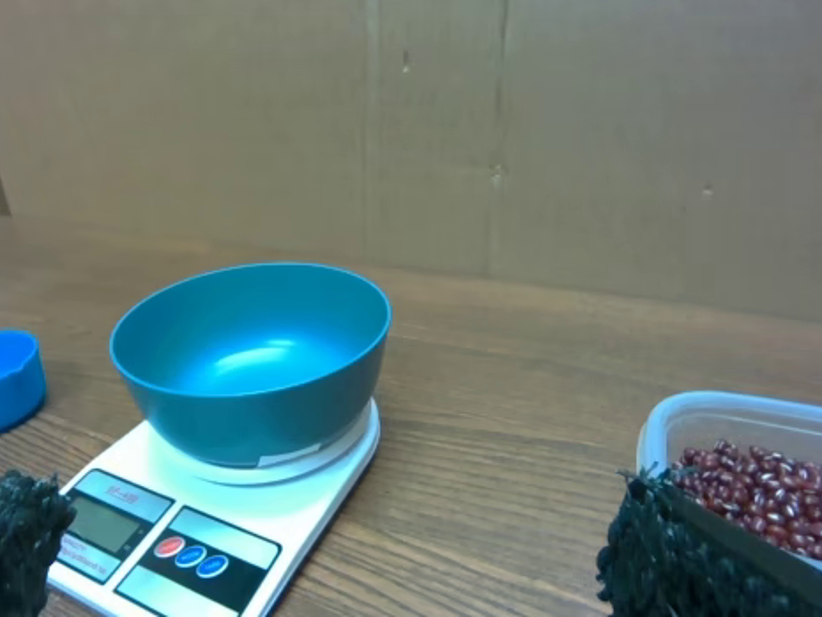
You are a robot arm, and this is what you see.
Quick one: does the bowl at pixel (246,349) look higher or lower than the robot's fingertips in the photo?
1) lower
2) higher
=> 2
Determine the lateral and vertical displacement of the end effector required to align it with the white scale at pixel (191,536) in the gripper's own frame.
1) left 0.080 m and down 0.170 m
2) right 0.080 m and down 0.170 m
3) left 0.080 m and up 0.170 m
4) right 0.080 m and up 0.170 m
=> 1
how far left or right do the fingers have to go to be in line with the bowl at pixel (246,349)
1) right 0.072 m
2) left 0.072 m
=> 2
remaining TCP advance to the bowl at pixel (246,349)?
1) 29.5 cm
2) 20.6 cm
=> 1
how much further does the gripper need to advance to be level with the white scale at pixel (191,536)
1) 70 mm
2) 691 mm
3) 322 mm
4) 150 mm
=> 4
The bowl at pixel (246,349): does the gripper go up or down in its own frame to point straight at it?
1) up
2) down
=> 2
